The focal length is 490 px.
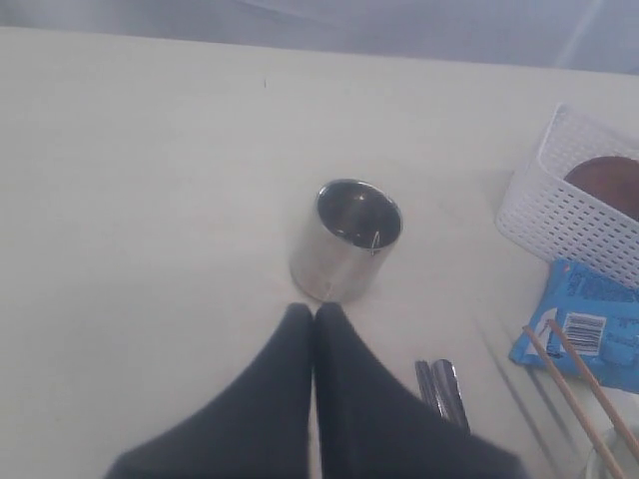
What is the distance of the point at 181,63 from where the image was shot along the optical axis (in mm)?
581

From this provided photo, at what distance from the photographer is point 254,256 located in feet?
1.351

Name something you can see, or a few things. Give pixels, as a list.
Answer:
- cup (349,240)

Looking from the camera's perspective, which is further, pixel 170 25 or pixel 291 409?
pixel 170 25

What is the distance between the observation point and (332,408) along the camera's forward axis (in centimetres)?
7.2

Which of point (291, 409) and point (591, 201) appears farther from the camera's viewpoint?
point (591, 201)

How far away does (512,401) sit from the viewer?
376 mm

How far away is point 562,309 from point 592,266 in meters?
0.073

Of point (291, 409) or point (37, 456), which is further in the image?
point (37, 456)

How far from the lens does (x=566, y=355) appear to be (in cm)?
38.1

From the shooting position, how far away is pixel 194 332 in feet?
1.150

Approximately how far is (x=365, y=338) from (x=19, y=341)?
236 millimetres

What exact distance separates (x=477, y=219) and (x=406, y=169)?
0.092 m

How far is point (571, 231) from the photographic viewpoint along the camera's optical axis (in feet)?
1.450

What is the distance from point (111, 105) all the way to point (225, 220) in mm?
186

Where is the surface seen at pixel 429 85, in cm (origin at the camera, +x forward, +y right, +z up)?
(68.3, 15.5, 18.3)

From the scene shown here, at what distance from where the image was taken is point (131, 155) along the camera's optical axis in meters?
0.463

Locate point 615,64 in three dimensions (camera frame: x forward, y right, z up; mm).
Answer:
(1105, 662, 341)
